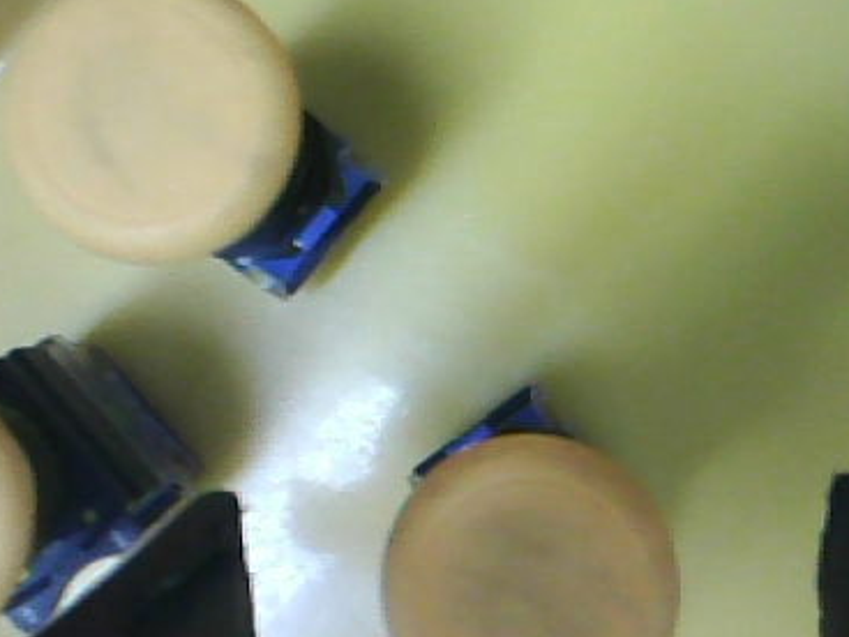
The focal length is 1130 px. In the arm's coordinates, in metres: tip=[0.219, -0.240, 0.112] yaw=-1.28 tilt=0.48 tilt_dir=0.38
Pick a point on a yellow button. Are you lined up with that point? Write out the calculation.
Yellow button: at (529, 564)
Spot straight below the gripper: (567, 544)
Offset right in the image: about -0.004 m
Offset up in the image: about -0.003 m
Image right, in the arm's axes = (cos(yaw), sin(yaw)) = (cos(-1.28), sin(-1.28)) = (0.287, -0.958)
Image up, in the arm's axes = (-sin(yaw), cos(yaw)) = (0.958, 0.287)
Move = offset right * image right + offset up * image up = -0.004 * (0.287, -0.958) + (-0.003) * (0.958, 0.287) = (-0.004, 0.003) m
Target = tip + move = (0.219, -0.240) + (-0.004, 0.003) = (0.215, -0.237) m
Length of the move = sqrt((-0.004)^2 + 0.003^2) = 0.005 m
Lined up (within 0.02 m)? 0.005 < 0.02, so yes
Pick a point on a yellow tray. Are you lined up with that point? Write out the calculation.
Yellow tray: at (806, 93)
Spot straight below the gripper: (567, 544)
Offset right in the image: about 0.046 m
Offset up in the image: about 0.076 m
Image right, in the arm's axes = (cos(yaw), sin(yaw)) = (cos(-1.28), sin(-1.28)) = (0.287, -0.958)
Image up, in the arm's axes = (-sin(yaw), cos(yaw)) = (0.958, 0.287)
Move = offset right * image right + offset up * image up = 0.046 * (0.287, -0.958) + 0.076 * (0.958, 0.287) = (0.086, -0.022) m
Target = tip + move = (0.219, -0.240) + (0.086, -0.022) = (0.305, -0.262) m
Length of the move = sqrt(0.086^2 + (-0.022)^2) = 0.089 m
Lined up (within 0.02 m)? 0.089 >= 0.02, so no
